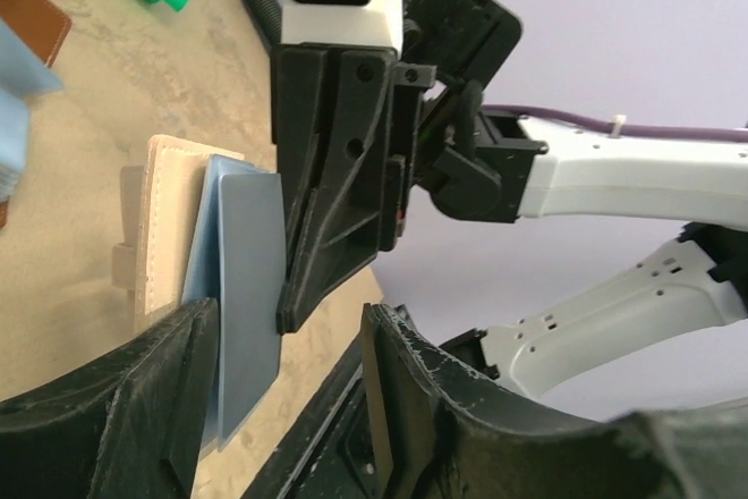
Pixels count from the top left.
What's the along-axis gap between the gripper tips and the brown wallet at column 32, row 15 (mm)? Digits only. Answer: 209
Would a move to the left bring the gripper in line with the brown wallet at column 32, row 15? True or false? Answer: True
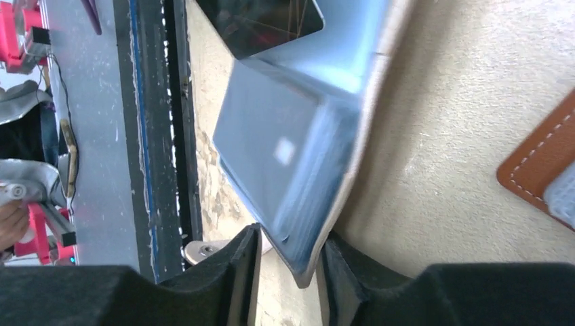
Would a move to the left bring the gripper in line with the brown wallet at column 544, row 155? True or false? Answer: False
